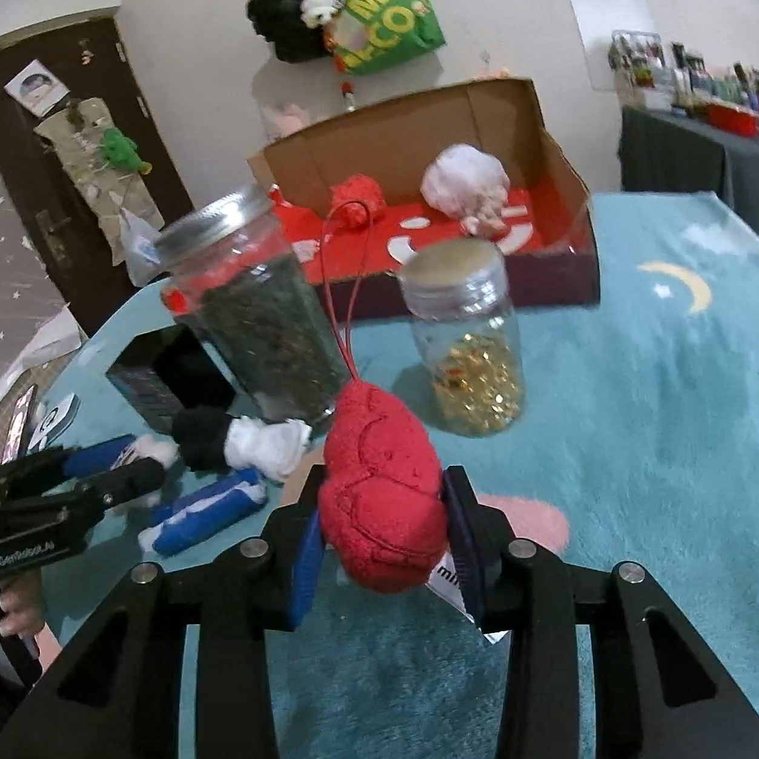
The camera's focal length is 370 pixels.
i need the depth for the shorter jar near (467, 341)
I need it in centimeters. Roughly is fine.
About 13 centimeters.

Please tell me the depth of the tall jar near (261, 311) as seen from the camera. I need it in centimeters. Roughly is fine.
Approximately 15 centimeters.

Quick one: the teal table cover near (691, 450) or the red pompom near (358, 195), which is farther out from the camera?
Looks like the red pompom.

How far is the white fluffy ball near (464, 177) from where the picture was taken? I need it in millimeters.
The depth is 318 millimeters.

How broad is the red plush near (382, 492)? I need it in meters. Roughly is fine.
0.04 meters or so.

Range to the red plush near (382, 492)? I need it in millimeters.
Somewhere near 99 millimeters.

